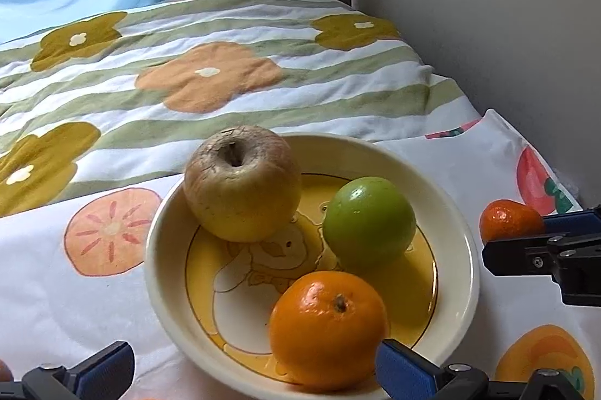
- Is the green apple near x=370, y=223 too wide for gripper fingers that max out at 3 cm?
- yes
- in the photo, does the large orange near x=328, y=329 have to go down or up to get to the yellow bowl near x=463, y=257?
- up
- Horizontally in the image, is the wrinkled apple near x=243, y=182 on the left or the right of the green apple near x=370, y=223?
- left
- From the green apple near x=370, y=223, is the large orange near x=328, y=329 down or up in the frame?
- down
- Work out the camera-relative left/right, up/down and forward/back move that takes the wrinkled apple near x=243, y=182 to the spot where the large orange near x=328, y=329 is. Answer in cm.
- 3.9 cm right, 7.3 cm down, 4.0 cm back
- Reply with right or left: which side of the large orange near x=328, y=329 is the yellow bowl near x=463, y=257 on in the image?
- right
